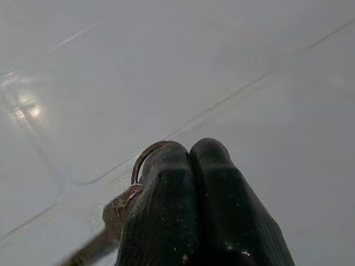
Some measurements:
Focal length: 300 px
distance from camera to the keys near (112, 220)? Reply in plain English.
Answer: The z-distance from the camera to the keys near (112, 220) is 4.2 inches.
Does pixel (81, 216) appear deeper in the image than pixel (236, 62)? True or false?
Answer: False.
please estimate depth for pixel (179, 156)
Reply in plain English.
Answer: Pixel (179, 156) has a depth from the camera of 3.5 inches.
Give me the depth of pixel (75, 118). Reply in plain English.
Answer: In camera coordinates, pixel (75, 118) has a depth of 6.0 inches.
Estimate the camera's range to pixel (4, 179). Reply in plain English.
Answer: The distance between the lens and pixel (4, 179) is 5.4 inches.
Give an estimate of the distance between the keys near (112, 220) and pixel (75, 118). Reply in plain English.
Answer: The keys near (112, 220) and pixel (75, 118) sit about 2.6 inches from each other.
Say how far pixel (179, 156) is from pixel (4, 179). Reply in plain English.
Answer: Between pixel (179, 156) and pixel (4, 179), the distance is 3.8 inches.
